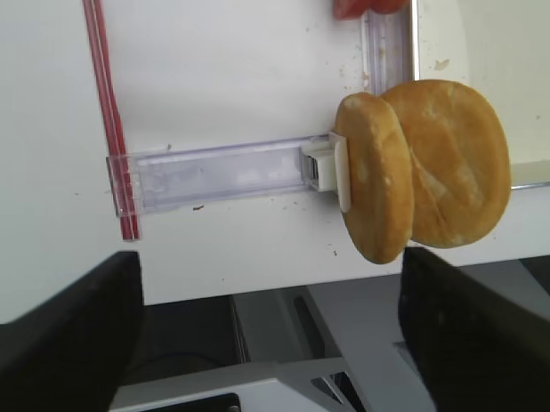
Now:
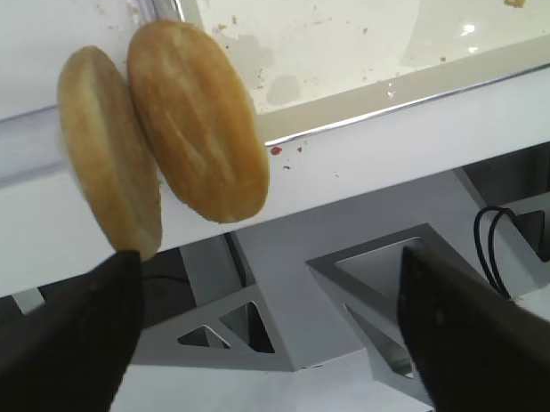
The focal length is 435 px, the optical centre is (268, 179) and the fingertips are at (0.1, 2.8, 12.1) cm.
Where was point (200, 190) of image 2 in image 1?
[425, 215]
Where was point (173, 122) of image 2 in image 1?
[415, 156]
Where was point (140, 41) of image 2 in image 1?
[399, 93]
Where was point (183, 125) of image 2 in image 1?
[429, 158]
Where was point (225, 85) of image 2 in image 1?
[493, 127]
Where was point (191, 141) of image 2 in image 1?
[433, 170]
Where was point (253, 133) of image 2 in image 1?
[508, 165]
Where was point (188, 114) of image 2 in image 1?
[441, 147]
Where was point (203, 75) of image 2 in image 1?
[474, 117]
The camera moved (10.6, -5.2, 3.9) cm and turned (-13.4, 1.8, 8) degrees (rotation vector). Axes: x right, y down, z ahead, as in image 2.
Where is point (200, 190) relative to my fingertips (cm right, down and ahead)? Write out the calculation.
Match in image 1: (425, 215)
Lens distortion: small
With the camera's turn undone = (425, 215) rotated by (13.4, -1.8, -8) degrees = (408, 92)
Shift in x = 408 - 200 = 208 px
Pixels from centre = 408 - 268 = 140 px
Depth = (focal length × move right - pixels from centre × move ahead) / shift = (435 × 10.6 - 140 × 3.9) / 208 = (4611 - 546) / 208 = 4065 / 208 = 19.5 cm
Right of the camera = (x - centre x) × depth / focal length = (200 - 268) × 19.5 / 435 = -3.0 cm
Down from the camera = (y - centre y) × depth / focal length = (190 - 179) × 19.5 / 435 = 0.5 cm
Offset = (right, down, depth) - fingertips = (-3.0, 0.5, 19.5) - (0.1, 2.8, 12.1) = (-3.1, -2.3, 7.4) cm
Would the fingertips close on that exact spot? no
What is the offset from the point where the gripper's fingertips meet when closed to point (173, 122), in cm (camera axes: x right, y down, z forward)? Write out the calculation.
Match in image 1: (415, 156)
Lens distortion: small
With the camera's turn undone = (415, 156) rotated by (13.4, -1.8, -8) degrees = (394, 31)
Shift in x = 394 - 173 = 221 px
Pixels from centre = 394 - 268 = 126 px
Depth = (focal length × move right - pixels from centre × move ahead) / shift = (435 × 10.6 - 126 × 3.9) / 221 = (4611 - 491.4) / 221 = 4119.6 / 221 = 18.6 cm
Right of the camera = (x - centre x) × depth / focal length = (173 - 268) × 18.6 / 435 = -4.1 cm
Down from the camera = (y - centre y) × depth / focal length = (122 - 179) × 18.6 / 435 = -2.4 cm
Offset = (right, down, depth) - fingertips = (-4.1, -2.4, 18.6) - (0.1, 2.8, 12.1) = (-4.2, -5.2, 6.5) cm
Would the fingertips close on that exact spot? no
